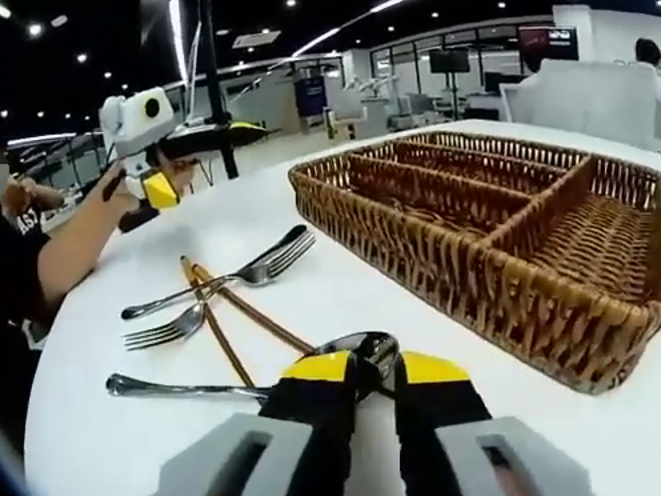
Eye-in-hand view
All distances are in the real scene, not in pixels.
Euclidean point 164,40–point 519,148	197.7 inches.
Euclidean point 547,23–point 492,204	214.1 inches.
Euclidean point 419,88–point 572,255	225.1 inches.
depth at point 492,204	7.2 inches.
